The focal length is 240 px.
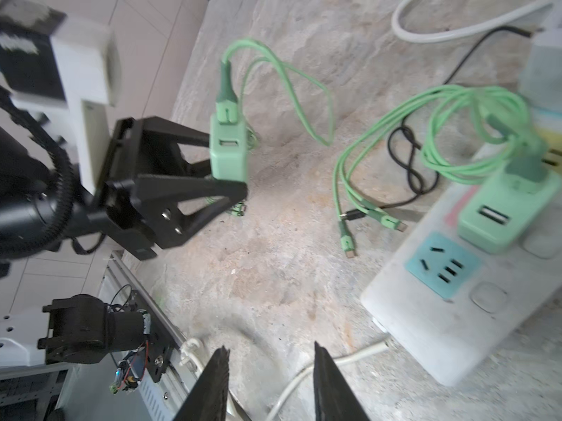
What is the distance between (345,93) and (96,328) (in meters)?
0.466

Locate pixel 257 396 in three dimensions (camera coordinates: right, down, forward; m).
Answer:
(-0.027, 0.204, 0.262)

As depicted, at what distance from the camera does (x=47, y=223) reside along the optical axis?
171 millimetres

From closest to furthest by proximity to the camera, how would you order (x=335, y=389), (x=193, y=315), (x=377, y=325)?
(x=335, y=389) → (x=377, y=325) → (x=193, y=315)

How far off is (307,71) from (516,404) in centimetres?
38.5

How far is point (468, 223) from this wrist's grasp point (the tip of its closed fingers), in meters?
0.128

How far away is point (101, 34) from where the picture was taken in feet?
0.402

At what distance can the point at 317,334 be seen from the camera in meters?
0.243

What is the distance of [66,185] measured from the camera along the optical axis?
160 millimetres

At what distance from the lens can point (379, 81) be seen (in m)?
0.281

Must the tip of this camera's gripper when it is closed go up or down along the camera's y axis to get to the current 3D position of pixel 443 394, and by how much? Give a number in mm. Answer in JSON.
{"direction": "down", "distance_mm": 73}

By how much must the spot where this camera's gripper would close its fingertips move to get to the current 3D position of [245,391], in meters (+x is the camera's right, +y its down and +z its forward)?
(-0.038, 0.150, 0.184)

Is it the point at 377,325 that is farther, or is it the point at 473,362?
the point at 377,325

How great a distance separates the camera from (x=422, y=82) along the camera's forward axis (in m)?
0.253

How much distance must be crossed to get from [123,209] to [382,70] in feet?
0.967

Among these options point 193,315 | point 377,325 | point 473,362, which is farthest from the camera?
point 193,315

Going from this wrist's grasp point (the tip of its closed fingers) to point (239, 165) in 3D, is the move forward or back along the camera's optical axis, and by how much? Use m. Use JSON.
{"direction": "forward", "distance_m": 0.081}

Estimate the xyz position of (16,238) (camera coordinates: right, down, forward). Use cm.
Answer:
(-20.7, 2.0, 17.4)

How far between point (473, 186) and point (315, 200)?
0.487 feet

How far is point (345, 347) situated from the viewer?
0.732ft

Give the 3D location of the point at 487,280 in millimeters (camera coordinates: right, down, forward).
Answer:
(134, 43, 158)

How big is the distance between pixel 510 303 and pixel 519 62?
0.182m

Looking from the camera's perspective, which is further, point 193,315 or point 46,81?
point 193,315

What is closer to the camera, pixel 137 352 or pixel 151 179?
pixel 151 179

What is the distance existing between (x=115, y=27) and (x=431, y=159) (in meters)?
0.737

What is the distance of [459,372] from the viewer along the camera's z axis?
0.151m

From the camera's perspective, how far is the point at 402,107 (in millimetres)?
256
